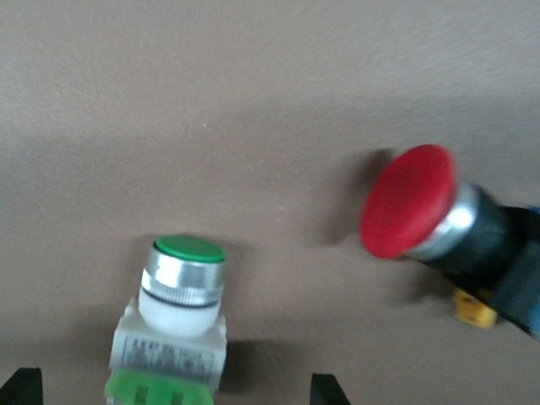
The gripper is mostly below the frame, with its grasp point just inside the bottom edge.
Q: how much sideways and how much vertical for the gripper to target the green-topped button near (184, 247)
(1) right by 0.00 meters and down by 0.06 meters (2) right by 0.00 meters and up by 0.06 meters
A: (2) right by 0.00 meters and up by 0.06 meters
